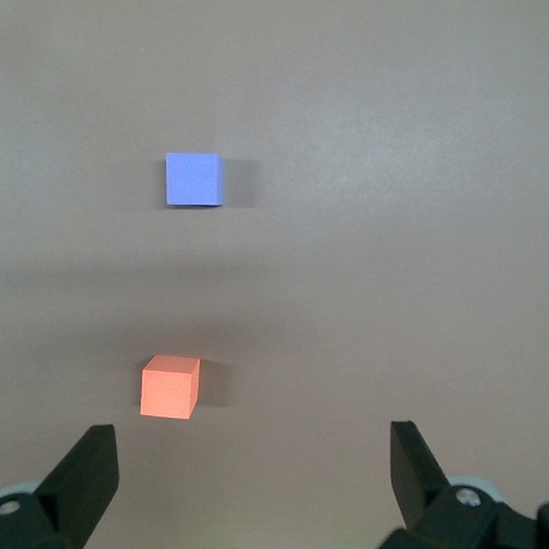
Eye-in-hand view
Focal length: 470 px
Estimate how far the purple block seen at (194, 179) sits to the left or right of the gripper tips. (Unit: centimetres) Round it.
9cm to the left
how about the purple block seen at (194, 179), up or down from the gripper's centerline in the gripper cam?
up
Which way is the orange block seen at (170, 387), left or right of the gripper jaws?
left
Depth estimate for the purple block seen at (194, 179), please. (Unit: centimetres) Round it.
54cm
